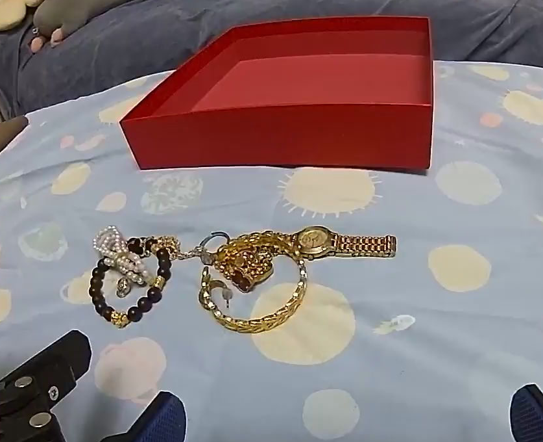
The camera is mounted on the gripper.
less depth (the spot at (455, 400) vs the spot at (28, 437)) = spot at (28, 437)
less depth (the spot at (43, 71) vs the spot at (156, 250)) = spot at (156, 250)
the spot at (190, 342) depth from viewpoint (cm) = 19.6
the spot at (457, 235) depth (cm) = 21.5
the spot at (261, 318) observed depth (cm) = 19.8
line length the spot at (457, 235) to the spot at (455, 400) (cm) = 10.3
